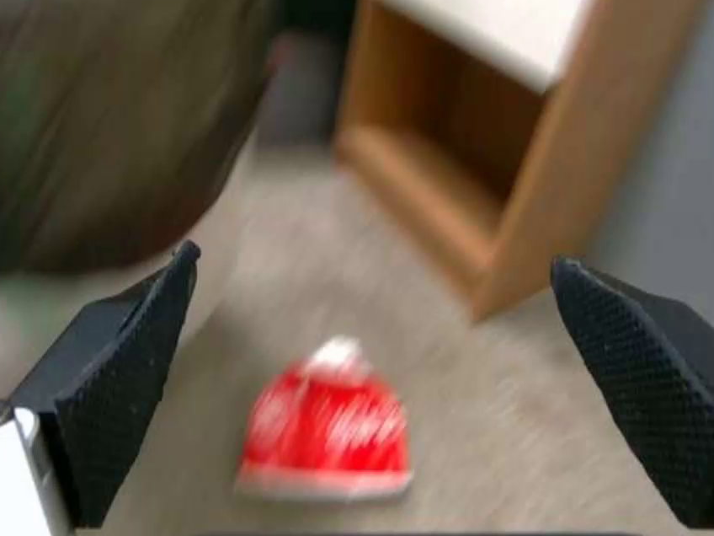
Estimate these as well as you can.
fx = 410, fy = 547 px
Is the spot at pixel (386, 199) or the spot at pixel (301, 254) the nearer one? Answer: the spot at pixel (301, 254)
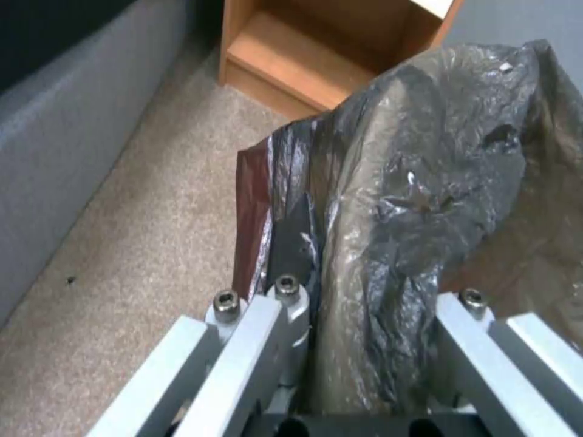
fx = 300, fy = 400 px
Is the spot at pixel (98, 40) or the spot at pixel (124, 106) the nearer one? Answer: the spot at pixel (98, 40)
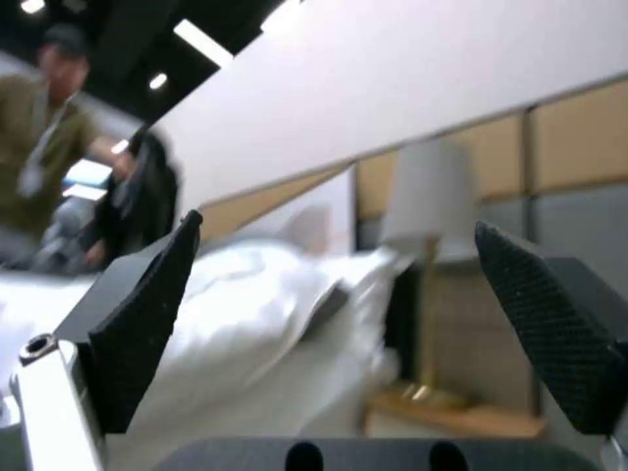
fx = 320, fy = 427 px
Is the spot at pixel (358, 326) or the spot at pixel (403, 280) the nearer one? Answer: the spot at pixel (358, 326)
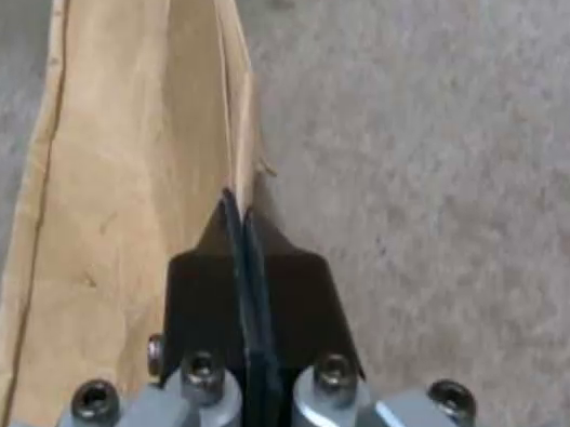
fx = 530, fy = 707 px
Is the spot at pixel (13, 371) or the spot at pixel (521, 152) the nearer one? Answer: the spot at pixel (13, 371)
